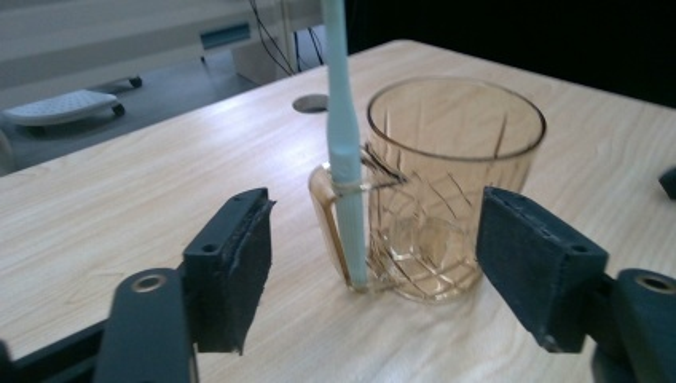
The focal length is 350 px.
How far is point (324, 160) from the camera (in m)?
0.31
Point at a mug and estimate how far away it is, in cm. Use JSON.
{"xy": [456, 134], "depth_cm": 20.0}
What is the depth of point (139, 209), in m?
0.27
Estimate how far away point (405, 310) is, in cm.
19.2
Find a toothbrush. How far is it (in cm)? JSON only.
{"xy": [348, 216], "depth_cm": 15.0}
